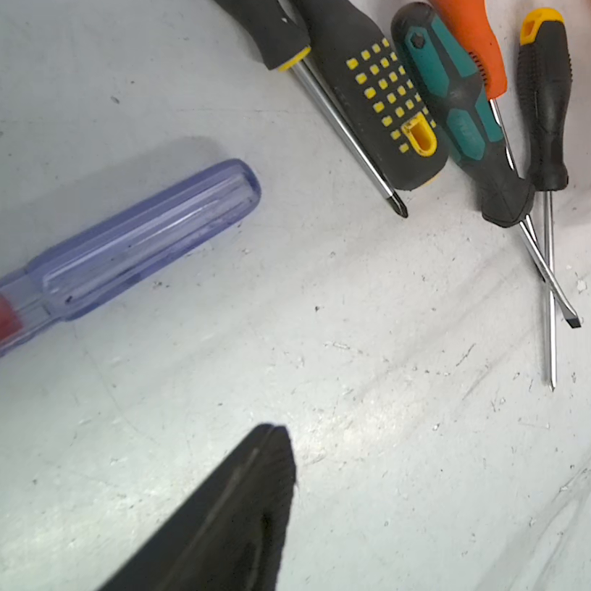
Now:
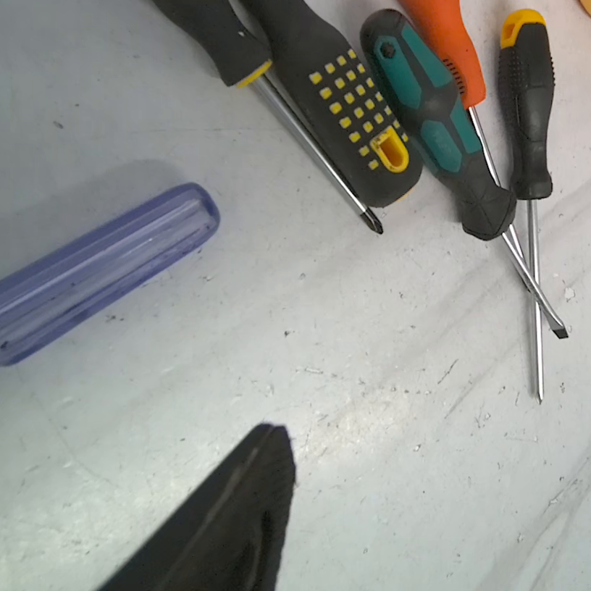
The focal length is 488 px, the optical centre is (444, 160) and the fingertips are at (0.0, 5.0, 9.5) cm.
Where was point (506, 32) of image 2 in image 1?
[526, 29]
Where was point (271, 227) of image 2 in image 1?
[304, 206]
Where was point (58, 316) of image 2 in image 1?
[113, 278]
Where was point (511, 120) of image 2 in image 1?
[529, 113]
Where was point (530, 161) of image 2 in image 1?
[546, 153]
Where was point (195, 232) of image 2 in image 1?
[239, 204]
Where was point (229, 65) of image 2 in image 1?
[271, 50]
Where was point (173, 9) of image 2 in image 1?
out of view
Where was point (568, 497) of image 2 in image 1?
[578, 485]
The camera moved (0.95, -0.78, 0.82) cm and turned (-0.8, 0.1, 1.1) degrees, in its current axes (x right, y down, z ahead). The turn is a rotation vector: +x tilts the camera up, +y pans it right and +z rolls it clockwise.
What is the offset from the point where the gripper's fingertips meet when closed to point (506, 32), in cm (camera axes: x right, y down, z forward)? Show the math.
In image 1: (526, 29)
Lens distortion: small
Without the rotation = (526, 29) rotated by (0.8, -0.1, -1.1) degrees = (523, 20)
Disparity in x = 523 - 506 = 17 px
Pixels from centre = 523 - 444 = 79 px
Depth = (focal length × move right - pixels from centre × move ahead) / disparity = (488 × 0.95 - 79 × 0.82) / 17 = (463.6 - 64.78) / 17 = 398.82 / 17 = 23.5 cm
Right of the camera ≈ 3.0 cm
Down from the camera ≈ -5.8 cm
Offset = (right, down, depth) - fingertips = (3.0, -5.8, 23.5) - (0.0, 5.0, 9.5) = (3.0, -10.8, 14.0) cm
If I closed now, would that point be between the fingertips? no
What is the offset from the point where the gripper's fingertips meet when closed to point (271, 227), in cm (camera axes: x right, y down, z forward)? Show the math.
In image 1: (304, 206)
Lens distortion: small
Without the rotation = (304, 206) rotated by (0.8, -0.1, -1.1) degrees = (304, 202)
Disparity in x = 304 - 271 = 33 px
Pixels from centre = 304 - 444 = -140 px
Depth = (focal length × move right - pixels from centre × move ahead) / disparity = (488 × 0.95 - (-140) × 0.82) / 33 = (463.6 - (-114.8)) / 33 = 578.4 / 33 = 17.5 cm
Right of the camera ≈ -6.2 cm
Down from the camera ≈ 2.2 cm
Offset = (right, down, depth) - fingertips = (-6.2, 2.2, 17.5) - (0.0, 5.0, 9.5) = (-6.2, -2.8, 8.0) cm
If I closed now, would that point be between the fingertips? no
